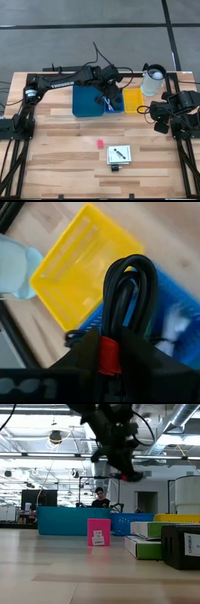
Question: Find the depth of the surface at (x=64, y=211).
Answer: approx. 32.0 cm

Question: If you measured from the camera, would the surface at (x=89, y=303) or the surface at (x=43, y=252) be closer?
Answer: the surface at (x=89, y=303)

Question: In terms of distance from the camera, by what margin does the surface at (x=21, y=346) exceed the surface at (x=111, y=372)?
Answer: approx. 24.9 cm

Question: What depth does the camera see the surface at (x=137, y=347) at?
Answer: approx. 7.7 cm

